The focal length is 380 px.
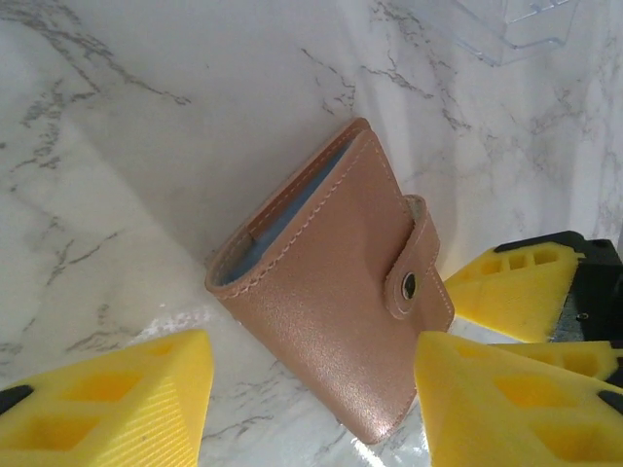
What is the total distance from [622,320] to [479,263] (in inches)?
2.55

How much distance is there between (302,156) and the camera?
125 millimetres

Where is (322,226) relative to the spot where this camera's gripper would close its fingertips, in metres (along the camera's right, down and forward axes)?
(0.003, -0.031, 0.015)

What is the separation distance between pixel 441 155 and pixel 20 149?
160mm

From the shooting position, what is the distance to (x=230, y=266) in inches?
4.26

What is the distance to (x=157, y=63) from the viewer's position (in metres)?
0.09

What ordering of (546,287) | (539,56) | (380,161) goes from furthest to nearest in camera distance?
(539,56) → (546,287) → (380,161)

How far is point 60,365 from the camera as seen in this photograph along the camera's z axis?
0.290ft

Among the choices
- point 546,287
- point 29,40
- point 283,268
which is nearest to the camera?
point 29,40

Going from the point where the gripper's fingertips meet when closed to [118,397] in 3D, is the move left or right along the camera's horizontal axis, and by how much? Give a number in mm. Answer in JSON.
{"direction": "left", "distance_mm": 38}

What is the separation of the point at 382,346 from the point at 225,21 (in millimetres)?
115

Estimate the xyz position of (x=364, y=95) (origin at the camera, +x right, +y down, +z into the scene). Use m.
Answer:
(0.020, -0.050, 0.139)

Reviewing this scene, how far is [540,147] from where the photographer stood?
0.860ft

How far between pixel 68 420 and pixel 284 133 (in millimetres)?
90

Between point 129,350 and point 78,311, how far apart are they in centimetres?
2.1

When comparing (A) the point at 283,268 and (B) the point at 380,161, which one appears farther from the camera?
(B) the point at 380,161

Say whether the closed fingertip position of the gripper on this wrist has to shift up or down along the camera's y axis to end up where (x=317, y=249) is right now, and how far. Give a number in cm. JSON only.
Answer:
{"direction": "up", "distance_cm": 2.5}

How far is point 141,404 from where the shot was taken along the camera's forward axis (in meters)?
0.06

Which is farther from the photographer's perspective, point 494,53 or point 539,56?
point 539,56

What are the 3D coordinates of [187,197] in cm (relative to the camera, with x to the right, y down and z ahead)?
(-3.3, -0.9, 10.2)

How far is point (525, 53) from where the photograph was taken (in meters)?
0.22

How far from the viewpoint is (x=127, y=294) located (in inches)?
3.77

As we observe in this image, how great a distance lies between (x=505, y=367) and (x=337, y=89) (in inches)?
3.86

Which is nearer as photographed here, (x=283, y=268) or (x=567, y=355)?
(x=283, y=268)

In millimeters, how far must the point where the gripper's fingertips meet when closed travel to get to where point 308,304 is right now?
18

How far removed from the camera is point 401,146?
6.25 inches

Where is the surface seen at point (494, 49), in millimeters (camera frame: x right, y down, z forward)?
(96, -95, 196)
